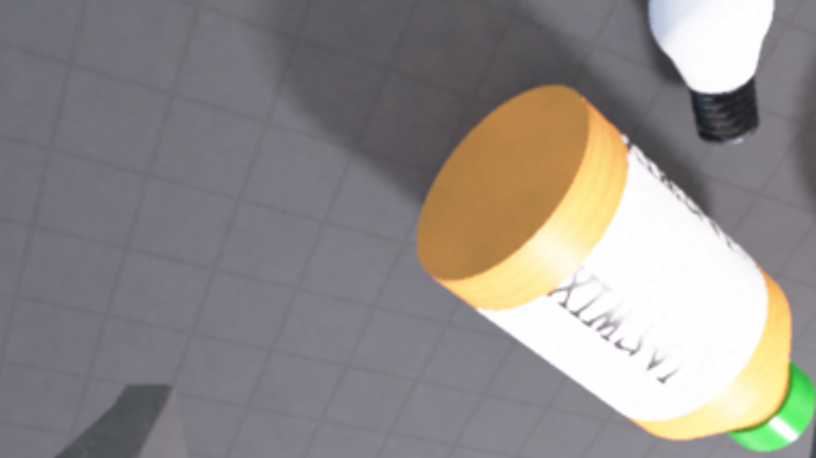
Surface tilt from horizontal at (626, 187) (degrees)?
55°

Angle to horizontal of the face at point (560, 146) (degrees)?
90°

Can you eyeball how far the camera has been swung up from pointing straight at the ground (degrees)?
34°

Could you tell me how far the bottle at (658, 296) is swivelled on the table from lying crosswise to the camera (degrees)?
44°

